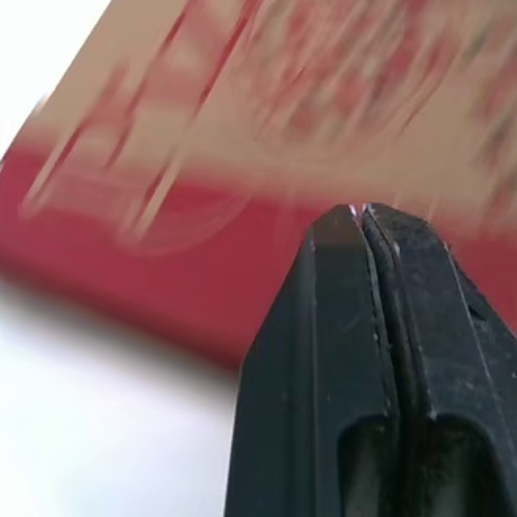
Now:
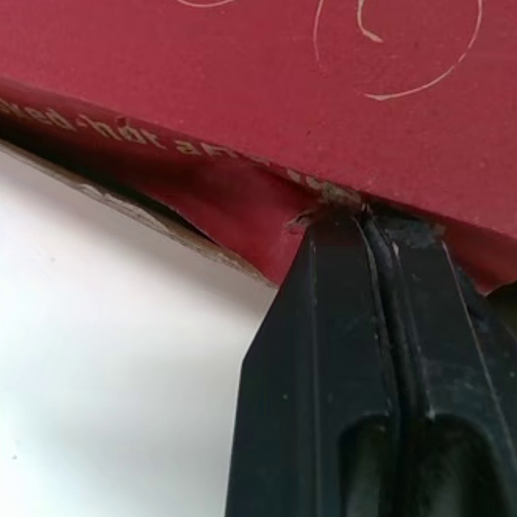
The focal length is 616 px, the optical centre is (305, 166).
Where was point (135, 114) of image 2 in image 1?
hidden
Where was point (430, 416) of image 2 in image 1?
on the gripper
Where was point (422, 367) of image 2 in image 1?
on the gripper
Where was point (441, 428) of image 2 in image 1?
on the gripper
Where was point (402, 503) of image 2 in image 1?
on the gripper
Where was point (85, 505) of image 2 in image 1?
out of view
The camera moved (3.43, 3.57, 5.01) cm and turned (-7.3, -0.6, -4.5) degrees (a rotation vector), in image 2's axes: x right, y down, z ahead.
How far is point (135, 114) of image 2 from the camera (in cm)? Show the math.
Same point in image 1: hidden, so can't triangulate
Depth ≈ 9.6 cm
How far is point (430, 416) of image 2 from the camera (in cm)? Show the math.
Same point in image 1: it moves with the camera, so can't triangulate
Depth ≈ 5.6 cm
